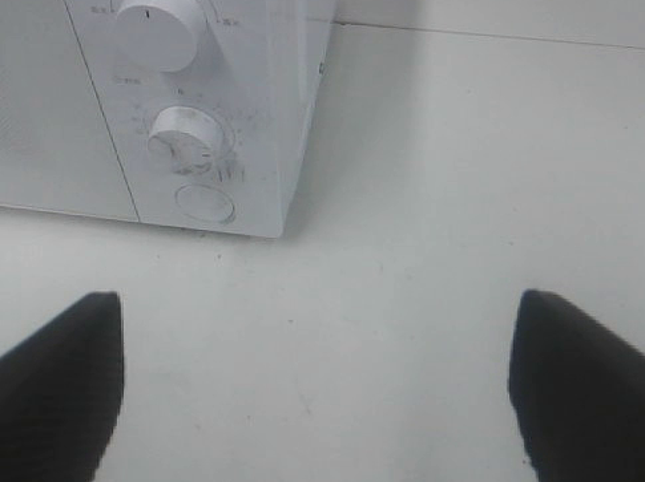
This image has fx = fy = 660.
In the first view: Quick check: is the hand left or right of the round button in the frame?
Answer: right
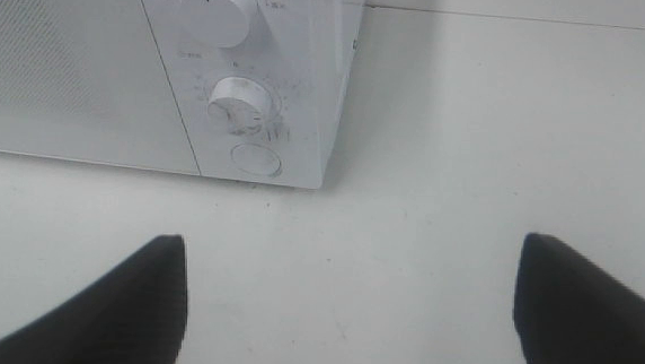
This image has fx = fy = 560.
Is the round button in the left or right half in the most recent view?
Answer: left
